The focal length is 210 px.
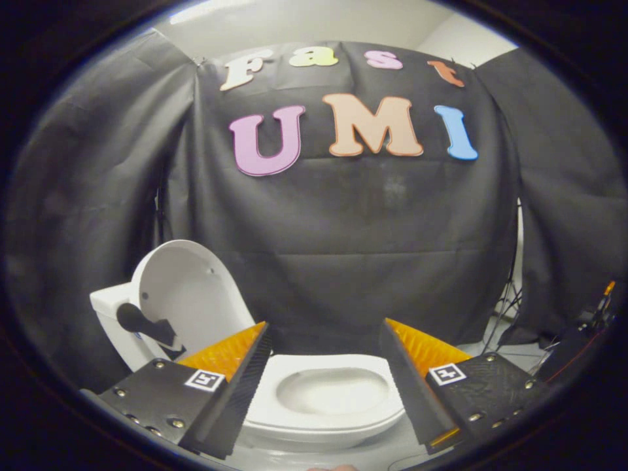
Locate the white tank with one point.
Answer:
(110, 307)

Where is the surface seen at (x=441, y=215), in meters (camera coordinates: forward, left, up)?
(0.689, -0.466, 0.089)

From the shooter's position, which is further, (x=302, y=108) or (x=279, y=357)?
(x=302, y=108)

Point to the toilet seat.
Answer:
[326, 418]

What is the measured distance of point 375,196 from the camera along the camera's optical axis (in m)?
0.723

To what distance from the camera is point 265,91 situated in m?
0.707

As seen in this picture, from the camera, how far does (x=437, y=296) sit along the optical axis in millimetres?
700

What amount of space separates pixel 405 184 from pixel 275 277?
614mm

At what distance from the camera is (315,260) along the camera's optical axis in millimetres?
753

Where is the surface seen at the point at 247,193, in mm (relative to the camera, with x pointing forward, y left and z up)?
(763, 249, 182)

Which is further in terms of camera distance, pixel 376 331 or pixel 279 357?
pixel 376 331

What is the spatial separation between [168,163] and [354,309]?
994 millimetres

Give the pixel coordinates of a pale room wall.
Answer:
(306, 26)

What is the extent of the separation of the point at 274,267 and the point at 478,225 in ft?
2.685

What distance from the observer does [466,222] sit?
2.198 feet

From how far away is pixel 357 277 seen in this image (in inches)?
29.09

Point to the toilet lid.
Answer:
[188,294]

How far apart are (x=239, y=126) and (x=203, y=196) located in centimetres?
35.7

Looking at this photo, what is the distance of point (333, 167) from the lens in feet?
2.388

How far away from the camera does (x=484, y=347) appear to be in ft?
2.410
